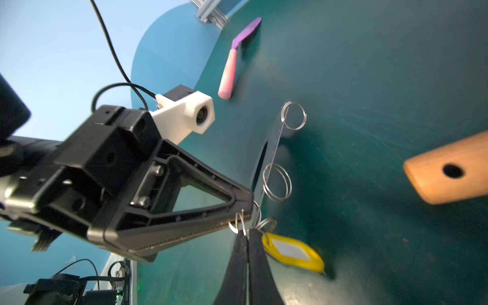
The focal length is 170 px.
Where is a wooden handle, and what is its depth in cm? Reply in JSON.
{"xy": [446, 173], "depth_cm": 7.9}
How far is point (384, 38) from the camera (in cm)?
14.9
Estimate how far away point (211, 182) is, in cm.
11.6
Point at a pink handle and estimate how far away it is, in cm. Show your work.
Position in the image: (229, 70)
Opposite edges: (223, 98), (233, 49)
Span in the image = sqrt((233 - 223)**2 + (98 - 49)**2) = 50 px
Real span ~ 10.5 cm
Depth = focal length * real span / span in the image = 170 * 10.5 / 50 = 35.7 cm
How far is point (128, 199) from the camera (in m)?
0.091
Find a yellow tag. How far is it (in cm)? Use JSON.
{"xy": [288, 250], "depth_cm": 11.2}
